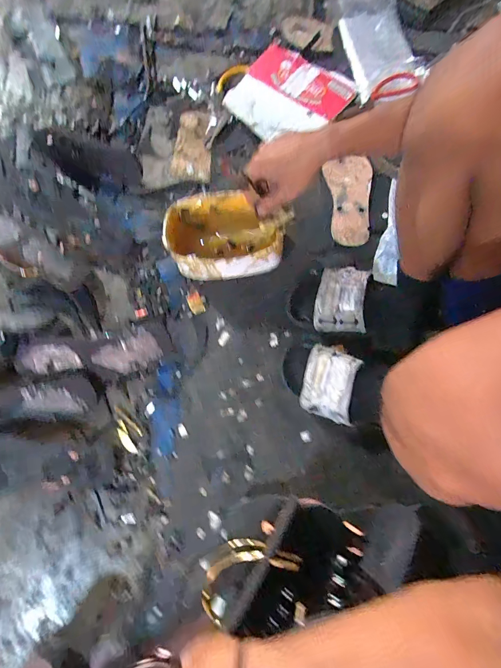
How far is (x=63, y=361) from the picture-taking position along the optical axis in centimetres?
55.6

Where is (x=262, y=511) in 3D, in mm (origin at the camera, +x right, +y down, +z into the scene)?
(18, 277, 516)

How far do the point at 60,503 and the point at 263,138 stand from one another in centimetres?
77.6

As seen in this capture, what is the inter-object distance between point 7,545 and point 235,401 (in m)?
0.441

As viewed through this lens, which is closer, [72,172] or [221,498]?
[221,498]

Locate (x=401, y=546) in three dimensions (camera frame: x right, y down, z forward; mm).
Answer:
(211, 296, 460)

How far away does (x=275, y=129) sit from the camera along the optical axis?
26.82 inches

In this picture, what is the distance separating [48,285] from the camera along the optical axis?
24.15 inches

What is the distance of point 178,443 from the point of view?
568mm

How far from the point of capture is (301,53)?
714mm

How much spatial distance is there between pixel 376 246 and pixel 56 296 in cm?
59.4

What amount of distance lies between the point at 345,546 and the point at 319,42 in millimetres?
1000

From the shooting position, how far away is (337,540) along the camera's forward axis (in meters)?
0.484

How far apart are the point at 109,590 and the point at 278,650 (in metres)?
0.369

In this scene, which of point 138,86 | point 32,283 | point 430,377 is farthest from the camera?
point 138,86

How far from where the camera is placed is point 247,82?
0.699 meters

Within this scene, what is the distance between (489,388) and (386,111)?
0.363 meters

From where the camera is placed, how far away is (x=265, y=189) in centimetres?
44.7

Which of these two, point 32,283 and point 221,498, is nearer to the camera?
point 221,498

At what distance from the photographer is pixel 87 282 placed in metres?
0.623

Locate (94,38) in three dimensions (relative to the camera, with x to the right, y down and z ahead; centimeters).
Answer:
(-34.7, -65.9, 73.5)

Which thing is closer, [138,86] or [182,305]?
[182,305]

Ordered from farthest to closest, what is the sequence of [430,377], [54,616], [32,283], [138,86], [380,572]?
[138,86], [32,283], [54,616], [380,572], [430,377]
